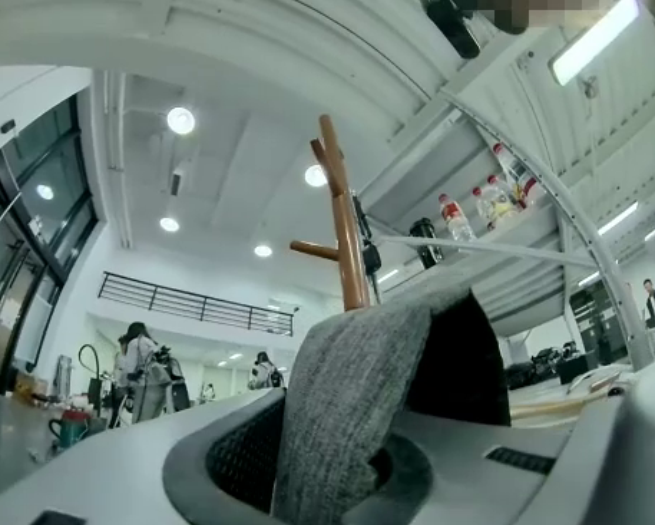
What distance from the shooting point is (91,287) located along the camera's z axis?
3.121 metres

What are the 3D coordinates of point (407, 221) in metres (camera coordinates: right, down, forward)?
(0.390, -0.199, 1.047)

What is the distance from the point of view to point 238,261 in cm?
606.0

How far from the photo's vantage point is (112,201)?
3.300m

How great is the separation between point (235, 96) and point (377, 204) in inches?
42.12

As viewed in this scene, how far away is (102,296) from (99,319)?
0.558 meters

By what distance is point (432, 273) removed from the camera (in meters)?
0.618

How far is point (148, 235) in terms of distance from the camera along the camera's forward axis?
4.596 m

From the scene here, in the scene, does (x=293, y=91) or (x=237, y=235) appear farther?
(x=237, y=235)

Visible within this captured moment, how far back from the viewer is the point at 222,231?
5.091 m

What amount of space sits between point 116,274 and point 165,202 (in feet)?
7.133

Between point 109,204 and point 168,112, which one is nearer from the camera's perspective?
point 168,112

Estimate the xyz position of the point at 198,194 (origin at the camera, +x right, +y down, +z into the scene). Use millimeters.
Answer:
(-2692, -1527, 4053)

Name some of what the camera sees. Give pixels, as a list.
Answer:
- grey strap [348, 409]

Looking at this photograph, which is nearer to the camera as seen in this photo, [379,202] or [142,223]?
[379,202]

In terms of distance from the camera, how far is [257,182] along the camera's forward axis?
4203 millimetres

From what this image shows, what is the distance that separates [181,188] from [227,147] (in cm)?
138.9

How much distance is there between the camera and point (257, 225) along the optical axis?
5225mm
